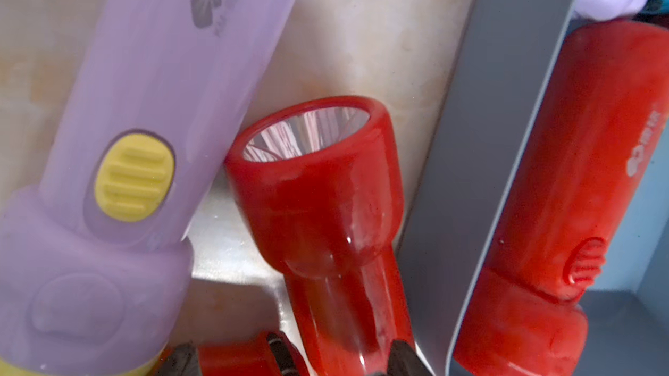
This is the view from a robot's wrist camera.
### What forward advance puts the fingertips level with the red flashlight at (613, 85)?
around 47 millimeters

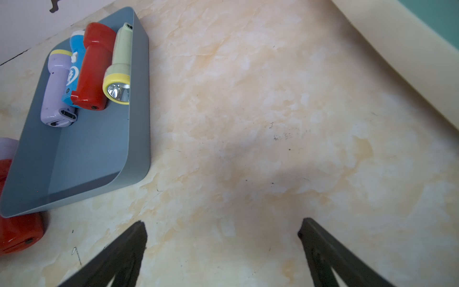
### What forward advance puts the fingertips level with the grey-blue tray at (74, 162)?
around 134 millimeters

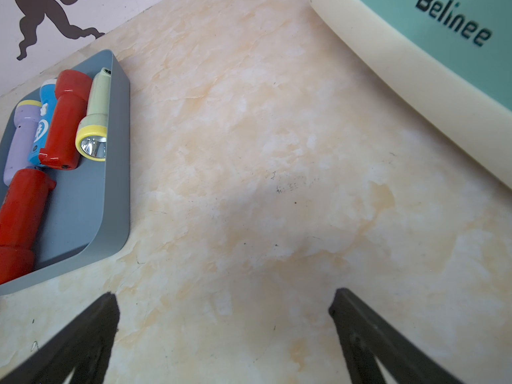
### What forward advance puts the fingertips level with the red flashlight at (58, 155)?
around 188 millimeters

